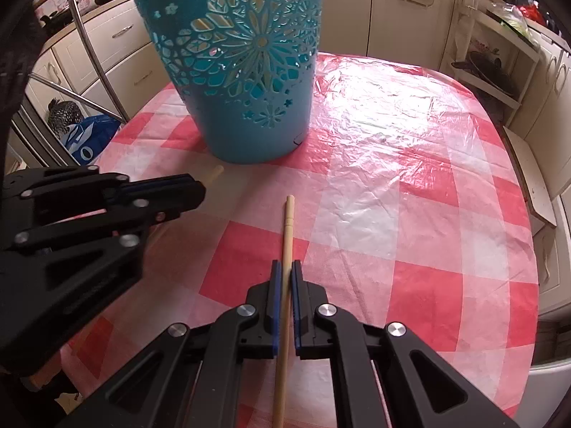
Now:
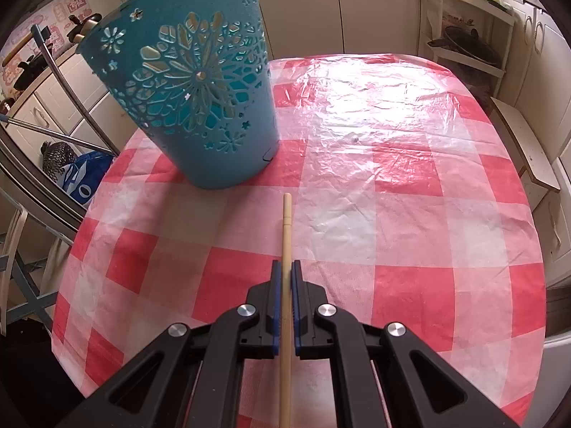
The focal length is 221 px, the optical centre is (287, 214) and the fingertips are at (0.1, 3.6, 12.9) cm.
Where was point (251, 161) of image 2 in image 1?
[282, 141]
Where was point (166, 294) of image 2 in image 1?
[172, 266]
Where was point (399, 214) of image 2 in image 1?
[419, 216]
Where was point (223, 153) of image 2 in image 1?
[259, 127]
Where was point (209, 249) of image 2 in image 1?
[227, 223]
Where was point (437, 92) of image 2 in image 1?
[460, 111]
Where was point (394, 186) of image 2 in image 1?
[417, 189]
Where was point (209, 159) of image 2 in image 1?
[242, 131]
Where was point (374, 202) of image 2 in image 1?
[397, 201]
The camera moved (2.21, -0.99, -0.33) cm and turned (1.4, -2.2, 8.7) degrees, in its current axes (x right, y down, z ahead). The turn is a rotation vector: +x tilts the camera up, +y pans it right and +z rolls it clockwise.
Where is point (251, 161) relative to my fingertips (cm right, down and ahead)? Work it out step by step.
Match in image 1: (282, 141)
Lens distortion: small
Corrected for the turn = (282, 141) rotated by (-1.4, 2.2, -8.7) degrees = (280, 148)
Parallax in x = 280 - 251 = 29 px
Pixels from centre = 280 - 287 = -7 px
Depth = (focal length × move right - pixels from centre × move ahead) / parallax = (221 × 2.21 - (-7) × (-0.33)) / 29 = (488.41 - 2.31) / 29 = 486.1 / 29 = 16.8 cm
Right of the camera ≈ -2.8 cm
Down from the camera ≈ -4.2 cm
Offset = (right, down, depth) - fingertips = (-2.8, -4.2, 16.8) - (0.1, 3.6, 12.9) = (-2.9, -7.8, 3.9) cm
Would the fingertips close on that exact spot? no
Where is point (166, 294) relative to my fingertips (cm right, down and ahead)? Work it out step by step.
Match in image 1: (172, 266)
Lens distortion: too large to triangulate
Depth by eye ≈ 13.5 cm
Right of the camera ≈ -8.8 cm
Down from the camera ≈ 5.8 cm
Offset = (right, down, depth) - fingertips = (-8.8, 5.8, 13.5) - (0.1, 3.6, 12.9) = (-8.9, 2.2, 0.6) cm
Would the fingertips close on that exact spot? no
